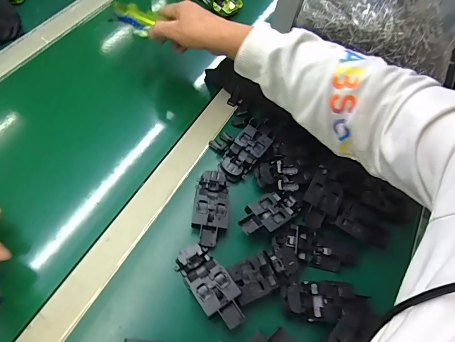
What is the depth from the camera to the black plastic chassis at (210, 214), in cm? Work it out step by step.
Edges: (210, 170), (210, 248)
Actual span across the view: about 9.8 cm
Apparent span = 248 - 170 = 78 px
Focal length: about 320 px
Distance = focal length * actual span / apparent span = 320 * 9.8 / 78 = 40.2 cm
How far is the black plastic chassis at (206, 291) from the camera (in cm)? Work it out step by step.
Edges: (185, 247), (240, 324)
Actual span across the view: about 10.5 cm
Apparent span = sqrt((240 - 185)^2 + (324 - 247)^2) = 95 px
Distance = focal length * actual span / apparent span = 320 * 10.5 / 95 = 35.4 cm
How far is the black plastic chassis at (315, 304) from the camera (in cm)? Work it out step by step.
Edges: (282, 291), (357, 296)
Actual span across the view: about 8.2 cm
Apparent span = sqrt((357 - 282)^2 + (296 - 291)^2) = 75 px
Distance = focal length * actual span / apparent span = 320 * 8.2 / 75 = 35.0 cm
